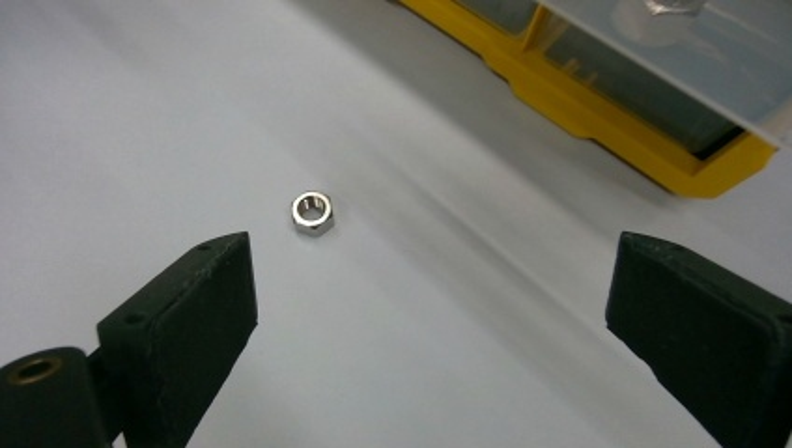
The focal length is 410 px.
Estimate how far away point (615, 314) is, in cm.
9.4
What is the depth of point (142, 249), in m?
0.206
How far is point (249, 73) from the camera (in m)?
0.261
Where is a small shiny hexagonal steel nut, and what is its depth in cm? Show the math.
Location: (312, 208)
Edge pixels: (312, 193), (312, 236)
Span in the image = 236 - 193 = 43 px
Real span ≈ 2.4 cm
Depth = focal length × real span / span in the image = 410 × 2.4 / 43 = 22.9 cm
